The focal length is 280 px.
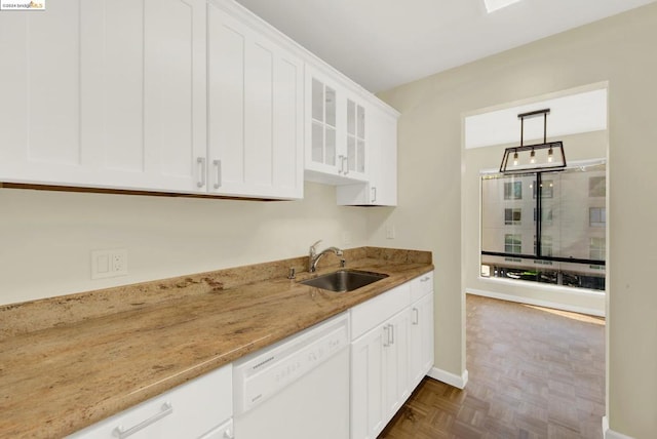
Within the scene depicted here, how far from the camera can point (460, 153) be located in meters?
2.22

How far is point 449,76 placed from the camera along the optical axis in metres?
2.29

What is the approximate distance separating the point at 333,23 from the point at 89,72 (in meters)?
1.36

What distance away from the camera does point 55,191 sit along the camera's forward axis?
1.05 meters

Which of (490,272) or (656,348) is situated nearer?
(656,348)

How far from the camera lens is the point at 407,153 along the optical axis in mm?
2518

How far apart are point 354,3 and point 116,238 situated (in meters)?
1.70

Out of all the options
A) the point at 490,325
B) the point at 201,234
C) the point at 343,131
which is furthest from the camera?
the point at 490,325

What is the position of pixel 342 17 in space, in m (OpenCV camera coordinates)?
(0.08, -1.21, 1.67)

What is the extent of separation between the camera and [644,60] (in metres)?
1.57

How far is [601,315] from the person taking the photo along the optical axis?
367 centimetres

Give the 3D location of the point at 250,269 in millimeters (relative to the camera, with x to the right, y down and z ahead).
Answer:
(-474, 305, 1706)

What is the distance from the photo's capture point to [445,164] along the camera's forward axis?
7.54 feet

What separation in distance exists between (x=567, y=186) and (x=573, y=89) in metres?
2.96

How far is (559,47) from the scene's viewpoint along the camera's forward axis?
182 centimetres

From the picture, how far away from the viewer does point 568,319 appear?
360 cm

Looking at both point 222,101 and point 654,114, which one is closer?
point 222,101

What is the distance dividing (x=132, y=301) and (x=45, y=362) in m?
0.43

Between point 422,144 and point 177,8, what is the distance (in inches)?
76.9

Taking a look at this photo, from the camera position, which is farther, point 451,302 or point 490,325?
point 490,325

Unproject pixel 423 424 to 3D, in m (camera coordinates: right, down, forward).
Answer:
(0.62, 1.33, 1.81)

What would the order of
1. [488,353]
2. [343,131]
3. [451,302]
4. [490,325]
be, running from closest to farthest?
1. [343,131]
2. [451,302]
3. [488,353]
4. [490,325]

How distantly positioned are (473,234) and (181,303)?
15.4 ft
